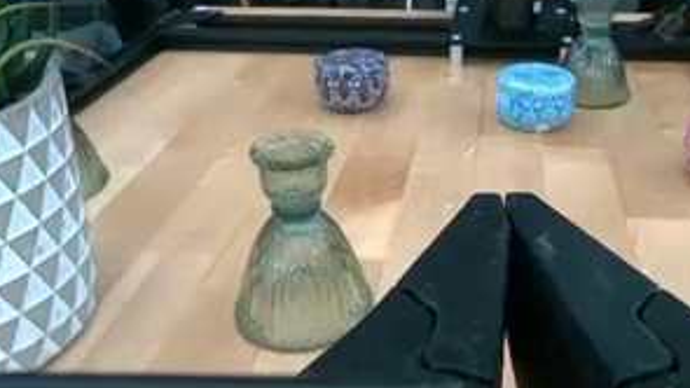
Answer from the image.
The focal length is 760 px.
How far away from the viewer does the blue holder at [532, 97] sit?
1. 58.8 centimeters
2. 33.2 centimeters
1.

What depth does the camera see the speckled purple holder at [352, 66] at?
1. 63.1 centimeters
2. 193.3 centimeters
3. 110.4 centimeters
1.

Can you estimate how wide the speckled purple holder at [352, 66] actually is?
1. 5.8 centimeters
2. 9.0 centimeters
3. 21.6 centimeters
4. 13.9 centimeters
1.

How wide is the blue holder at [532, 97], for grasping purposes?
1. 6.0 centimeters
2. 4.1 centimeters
1.

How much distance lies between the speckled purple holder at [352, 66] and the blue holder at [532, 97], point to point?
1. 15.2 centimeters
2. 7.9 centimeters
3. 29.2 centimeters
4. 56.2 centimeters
1.

